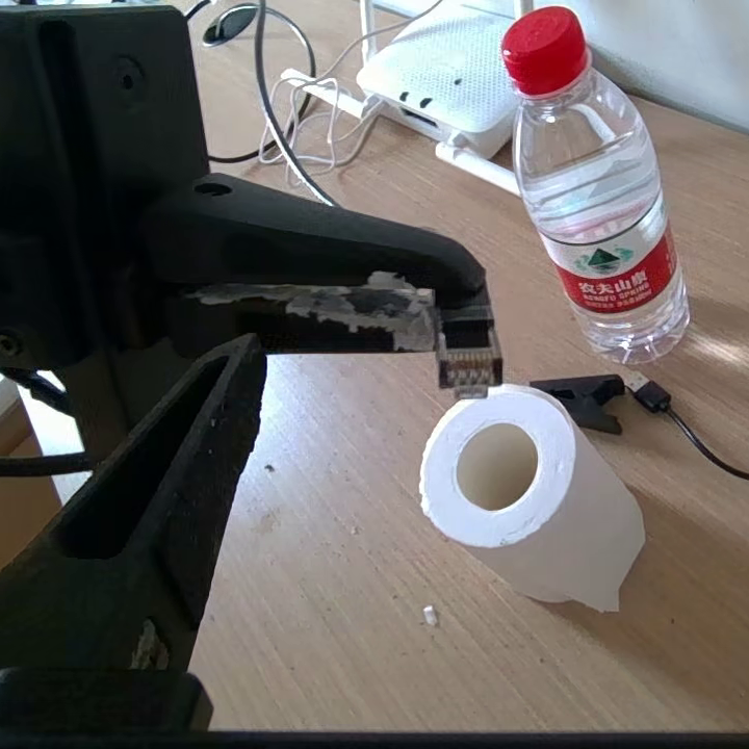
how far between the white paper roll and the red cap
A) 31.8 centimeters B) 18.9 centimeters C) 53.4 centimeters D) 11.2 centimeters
B
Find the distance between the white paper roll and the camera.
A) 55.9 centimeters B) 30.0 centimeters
B
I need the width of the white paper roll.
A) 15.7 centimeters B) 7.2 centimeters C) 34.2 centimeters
B
